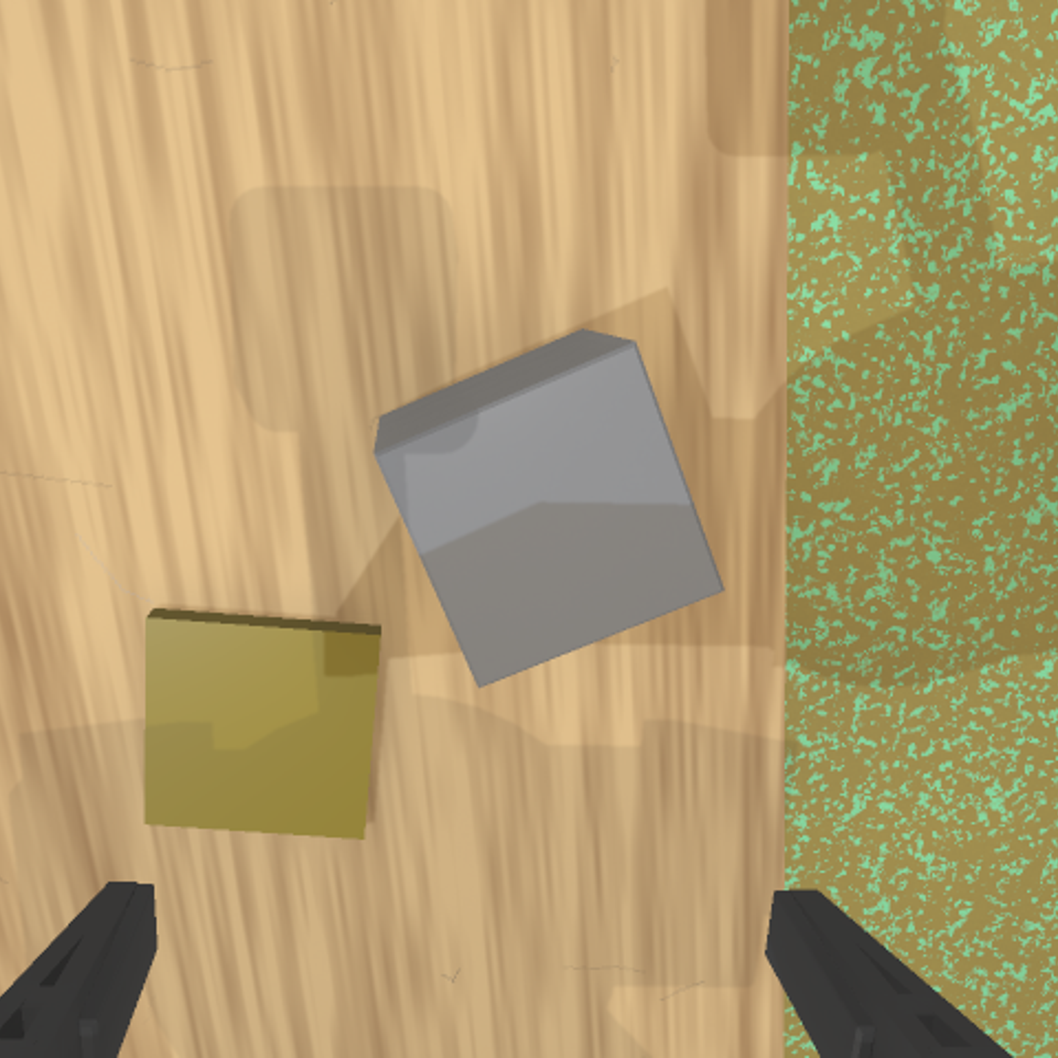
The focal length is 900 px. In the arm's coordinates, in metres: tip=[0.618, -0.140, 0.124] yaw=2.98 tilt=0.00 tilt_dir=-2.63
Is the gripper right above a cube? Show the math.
Cube: pixel (547, 503)
Spot straight below the gripper: (441, 689)
Offset right in the image ≈ 0.014 m
Offset up in the image ≈ 0.053 m
Image right, in the arm's axes = (cos(yaw), sin(yaw)) = (cos(2.98), sin(2.98)) = (-0.987, 0.161)
Image up, in the arm's axes = (-sin(yaw), cos(yaw)) = (-0.161, -0.987)
Move = offset right × image right + offset up × image up = 0.014 × (-0.987, 0.161) + 0.053 × (-0.161, -0.987) = (-0.022, -0.050) m
New position = tip + move = (0.618, -0.140) + (-0.022, -0.050) = (0.596, -0.190) m
Length of the move = √((-0.022)² + (-0.050)²) = 0.055 m
Lined up (within 0.02 m)? 0.055 ≥ 0.02, so no
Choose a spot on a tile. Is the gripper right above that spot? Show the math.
Tile: pixel (258, 724)
Spot straight below the gripper: (441, 689)
Offset right in the image ≈ -0.040 m
Offset up in the image ≈ -0.005 m
Image right, in the arm's axes = (cos(yaw), sin(yaw)) = (cos(2.98), sin(2.98)) = (-0.987, 0.161)
Image up, in the arm's axes = (-sin(yaw), cos(yaw)) = (-0.161, -0.987)
Move = offset right × image right + offset up × image up = -0.040 × (-0.987, 0.161) + (-0.005) × (-0.161, -0.987) = (0.040, -0.002) m
New position = tip + move = (0.618, -0.140) + (0.040, -0.002) = (0.658, -0.142) m
Length of the move = √(0.040² + (-0.002)²) = 0.040 m
Lined up (within 0.02 m)? 0.040 ≥ 0.02, so no
